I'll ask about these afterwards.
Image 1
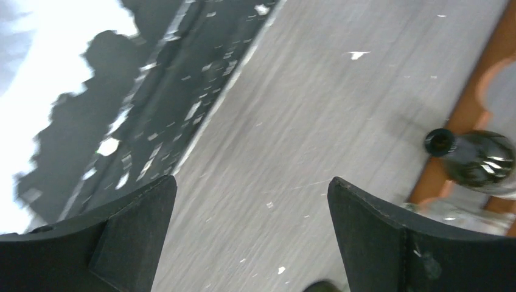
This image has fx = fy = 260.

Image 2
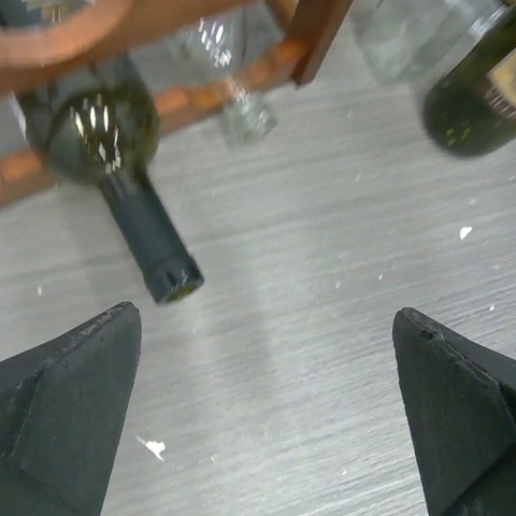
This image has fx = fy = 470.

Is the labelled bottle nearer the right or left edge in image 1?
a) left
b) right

b

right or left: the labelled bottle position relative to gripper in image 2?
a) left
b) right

a

